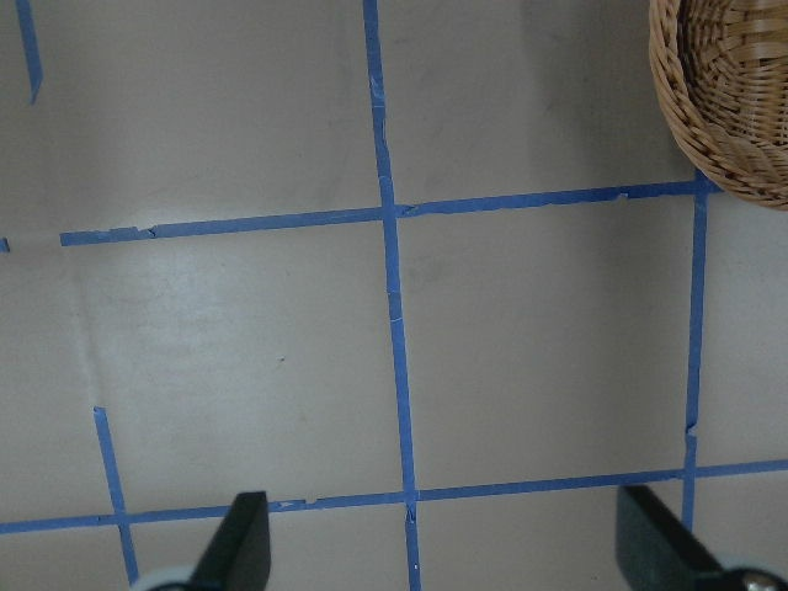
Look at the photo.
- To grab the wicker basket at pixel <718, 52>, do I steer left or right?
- Right.
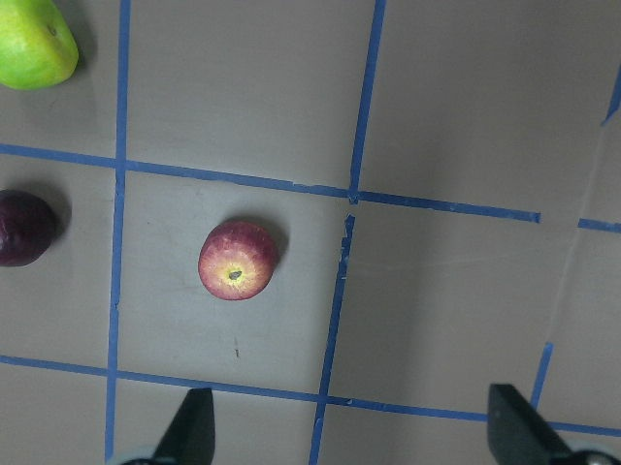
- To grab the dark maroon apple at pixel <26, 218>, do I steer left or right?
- Left.
